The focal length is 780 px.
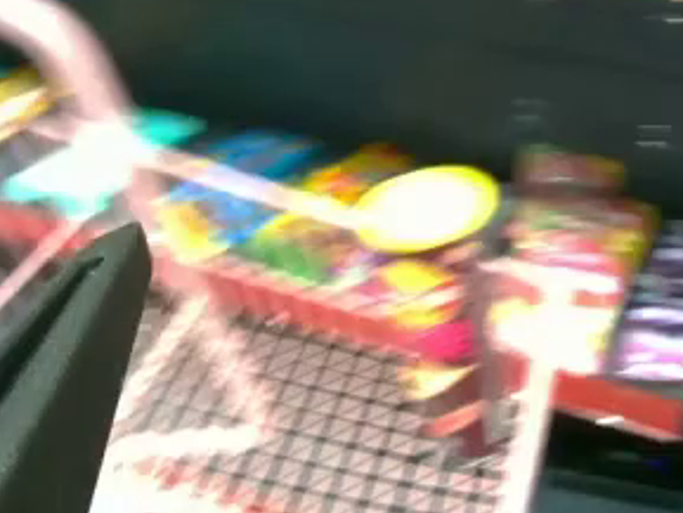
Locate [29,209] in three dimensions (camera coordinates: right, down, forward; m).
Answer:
(-0.365, -0.054, 0.934)

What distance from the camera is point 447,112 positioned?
0.939 m

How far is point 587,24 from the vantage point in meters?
0.805

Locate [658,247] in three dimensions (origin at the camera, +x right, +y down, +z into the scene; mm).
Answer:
(351, -9, 823)

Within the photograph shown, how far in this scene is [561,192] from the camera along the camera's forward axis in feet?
2.963

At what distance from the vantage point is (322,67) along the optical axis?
0.973m

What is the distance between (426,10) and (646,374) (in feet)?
1.525

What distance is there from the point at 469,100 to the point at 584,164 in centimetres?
15.8

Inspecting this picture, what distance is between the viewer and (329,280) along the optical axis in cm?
80.8

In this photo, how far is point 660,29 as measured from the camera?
77.4 centimetres

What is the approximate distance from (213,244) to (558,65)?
0.429 metres

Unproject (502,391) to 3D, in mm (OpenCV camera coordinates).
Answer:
(111, 93, 514)

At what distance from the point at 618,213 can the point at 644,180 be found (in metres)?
0.065

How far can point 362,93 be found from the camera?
971mm

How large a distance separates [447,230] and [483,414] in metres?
0.158

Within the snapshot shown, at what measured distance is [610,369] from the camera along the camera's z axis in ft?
2.313

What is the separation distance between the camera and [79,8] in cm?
107.0
